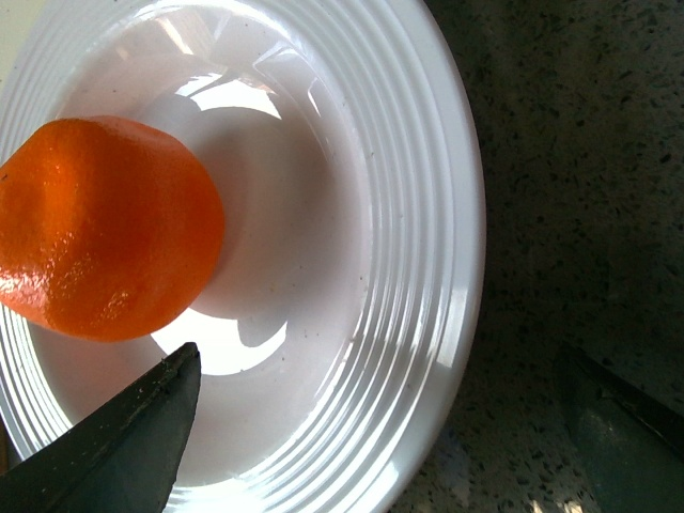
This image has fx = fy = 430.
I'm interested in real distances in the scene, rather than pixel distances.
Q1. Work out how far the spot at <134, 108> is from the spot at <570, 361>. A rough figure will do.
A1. about 18 centimetres

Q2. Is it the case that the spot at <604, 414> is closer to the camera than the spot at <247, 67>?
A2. yes

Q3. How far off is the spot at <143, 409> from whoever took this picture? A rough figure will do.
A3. about 8 centimetres

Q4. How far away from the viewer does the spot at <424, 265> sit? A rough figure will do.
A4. about 10 centimetres

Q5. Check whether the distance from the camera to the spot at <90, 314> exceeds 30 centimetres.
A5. no

